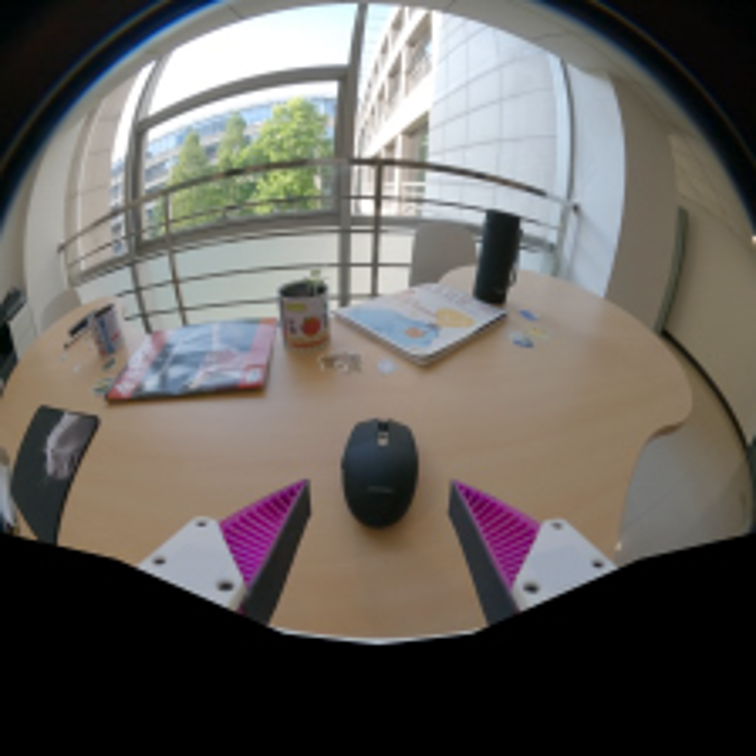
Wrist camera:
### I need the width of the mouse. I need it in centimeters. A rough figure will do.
6 centimetres

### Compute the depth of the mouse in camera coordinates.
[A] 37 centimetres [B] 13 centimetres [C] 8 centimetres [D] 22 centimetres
D

